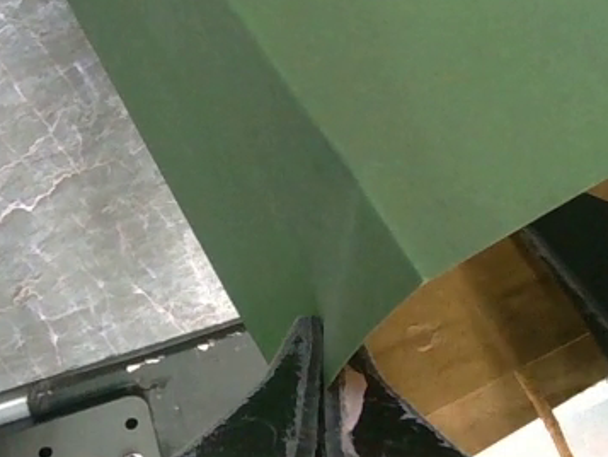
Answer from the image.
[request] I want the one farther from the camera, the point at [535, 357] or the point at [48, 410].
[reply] The point at [48, 410].
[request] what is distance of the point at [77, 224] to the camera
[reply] Approximately 0.336 meters.
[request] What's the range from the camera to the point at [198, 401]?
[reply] Approximately 0.376 meters.
